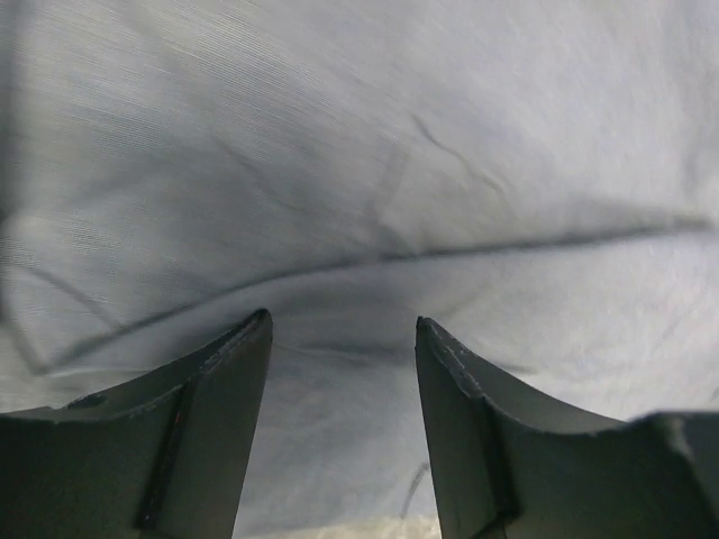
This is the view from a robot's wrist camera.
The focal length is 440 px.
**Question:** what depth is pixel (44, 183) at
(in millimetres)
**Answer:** Somewhere near 102 millimetres.

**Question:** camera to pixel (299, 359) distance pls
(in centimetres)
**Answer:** Approximately 15.1 centimetres.

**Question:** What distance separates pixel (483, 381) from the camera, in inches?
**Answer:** It's about 3.5 inches away.

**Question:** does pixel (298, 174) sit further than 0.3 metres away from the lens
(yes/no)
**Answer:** No.

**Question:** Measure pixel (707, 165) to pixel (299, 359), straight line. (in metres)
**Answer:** 0.222 metres or so.

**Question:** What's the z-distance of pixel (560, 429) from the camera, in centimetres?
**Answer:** I'd say 6.0 centimetres.

